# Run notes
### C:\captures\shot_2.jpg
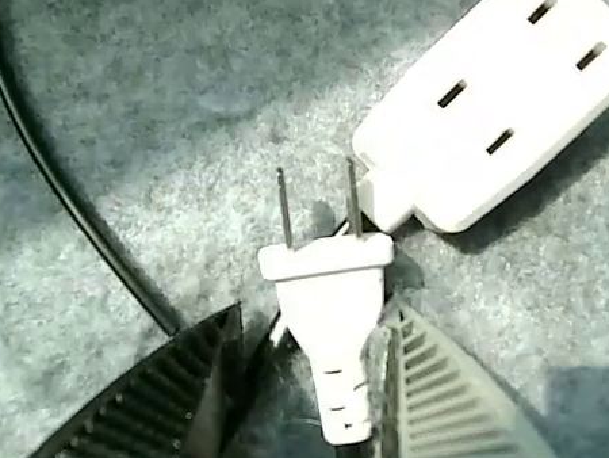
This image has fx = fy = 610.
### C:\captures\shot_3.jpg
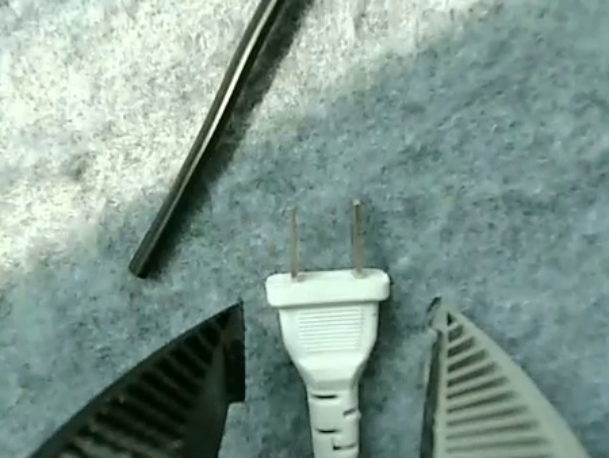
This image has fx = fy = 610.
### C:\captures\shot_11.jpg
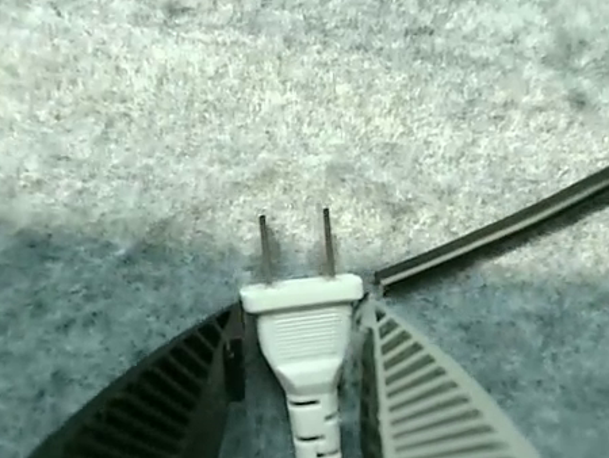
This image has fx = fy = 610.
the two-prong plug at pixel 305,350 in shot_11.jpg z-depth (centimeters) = 11.7
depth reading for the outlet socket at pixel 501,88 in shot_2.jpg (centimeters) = 11.2
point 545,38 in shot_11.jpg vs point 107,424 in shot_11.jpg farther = point 545,38 in shot_11.jpg
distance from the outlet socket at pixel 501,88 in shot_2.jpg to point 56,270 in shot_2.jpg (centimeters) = 9.3
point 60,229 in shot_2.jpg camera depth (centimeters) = 12.4
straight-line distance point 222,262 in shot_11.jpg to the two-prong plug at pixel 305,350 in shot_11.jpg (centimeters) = 2.6
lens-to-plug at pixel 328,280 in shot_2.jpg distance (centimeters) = 11.3
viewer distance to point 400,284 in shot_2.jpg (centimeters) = 12.6
